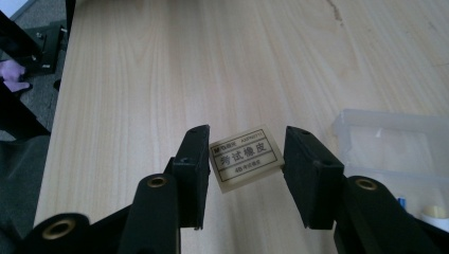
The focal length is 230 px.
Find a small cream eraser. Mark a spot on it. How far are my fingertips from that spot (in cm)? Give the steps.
Where the fingertips would meet: pixel (242, 140), depth: about 11.2 cm
Small cream eraser: pixel (245, 156), depth: about 8.9 cm
Forward = object depth - fingertip depth = 8.9 - 11.2 = -2.3 cm
Right of the fingertips: about -0.1 cm
Down from the fingertips: about 0.5 cm
Straight-line distance = sqrt(forward^2 + right^2 + down^2) = sqrt((-2.3)^2 + (-0.1)^2 + 0.5^2) = 2.4 cm
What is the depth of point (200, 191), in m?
0.073
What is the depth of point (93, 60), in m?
0.211
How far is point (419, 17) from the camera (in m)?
0.223
